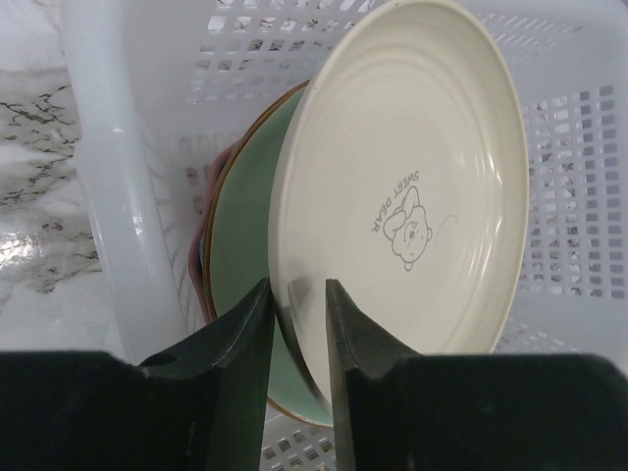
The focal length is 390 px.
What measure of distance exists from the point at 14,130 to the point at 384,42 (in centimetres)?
17.0

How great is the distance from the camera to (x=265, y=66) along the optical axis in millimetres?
183

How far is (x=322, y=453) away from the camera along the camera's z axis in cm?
22.3

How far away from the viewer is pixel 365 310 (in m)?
0.183

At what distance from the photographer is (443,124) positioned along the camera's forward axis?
20.4 cm

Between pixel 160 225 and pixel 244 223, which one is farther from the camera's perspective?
pixel 244 223

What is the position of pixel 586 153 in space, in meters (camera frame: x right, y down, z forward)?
(0.211, -0.068, 0.298)

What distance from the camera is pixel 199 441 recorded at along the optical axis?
0.062 metres

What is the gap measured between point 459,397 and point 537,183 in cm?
35.4

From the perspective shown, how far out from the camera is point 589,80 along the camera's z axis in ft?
0.917

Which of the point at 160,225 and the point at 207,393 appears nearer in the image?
the point at 207,393

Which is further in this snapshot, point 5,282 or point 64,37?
point 5,282

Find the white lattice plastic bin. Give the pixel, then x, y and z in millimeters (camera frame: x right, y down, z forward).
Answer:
[108, 196], at (-56, -12, 103)

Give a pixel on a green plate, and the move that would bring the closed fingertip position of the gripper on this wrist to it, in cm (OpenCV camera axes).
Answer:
[245,235], offset (-2.4, -2.1, 1.6)

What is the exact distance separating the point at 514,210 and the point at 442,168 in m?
0.065

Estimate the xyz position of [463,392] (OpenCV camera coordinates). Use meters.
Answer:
(0.012, 0.013, 0.032)

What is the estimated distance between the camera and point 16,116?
0.173 metres

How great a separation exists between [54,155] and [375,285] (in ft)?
0.542

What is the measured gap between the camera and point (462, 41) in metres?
0.182

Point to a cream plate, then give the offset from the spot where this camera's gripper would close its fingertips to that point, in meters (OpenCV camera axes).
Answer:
[412, 196], offset (0.055, -0.041, 0.046)
